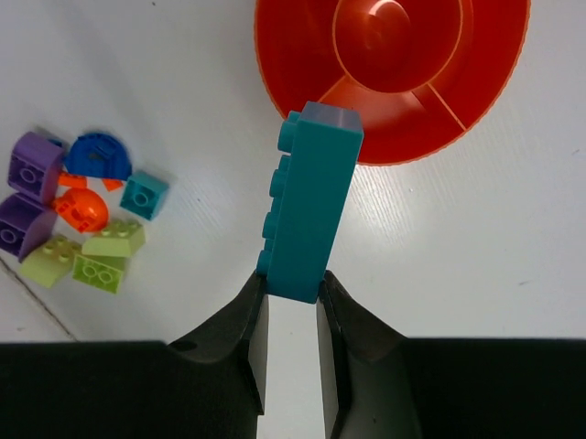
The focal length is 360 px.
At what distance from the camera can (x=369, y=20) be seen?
0.259 metres

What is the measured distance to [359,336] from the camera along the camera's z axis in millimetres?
79

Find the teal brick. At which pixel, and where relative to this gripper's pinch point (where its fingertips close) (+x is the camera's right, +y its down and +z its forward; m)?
(311,197), offset (0.007, -0.030, -0.033)

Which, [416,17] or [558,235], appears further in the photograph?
[558,235]

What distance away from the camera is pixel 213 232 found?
1.166ft

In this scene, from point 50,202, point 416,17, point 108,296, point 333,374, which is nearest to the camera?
point 333,374

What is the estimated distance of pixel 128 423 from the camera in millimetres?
36

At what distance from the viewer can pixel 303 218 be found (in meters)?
0.120

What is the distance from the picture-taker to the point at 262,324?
120 mm

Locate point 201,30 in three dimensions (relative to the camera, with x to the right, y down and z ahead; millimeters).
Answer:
(-78, -153, 283)

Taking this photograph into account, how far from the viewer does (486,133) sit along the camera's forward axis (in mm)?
306

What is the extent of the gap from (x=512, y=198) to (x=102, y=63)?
0.377 metres

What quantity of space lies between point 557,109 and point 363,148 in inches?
7.17

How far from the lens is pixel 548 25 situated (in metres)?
0.272

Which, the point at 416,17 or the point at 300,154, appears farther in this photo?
the point at 416,17

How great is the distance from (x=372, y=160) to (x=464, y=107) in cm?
6.4

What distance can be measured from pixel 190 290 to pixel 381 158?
25.4 centimetres

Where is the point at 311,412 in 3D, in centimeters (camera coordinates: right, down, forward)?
(1.5, 23.6, 44.9)
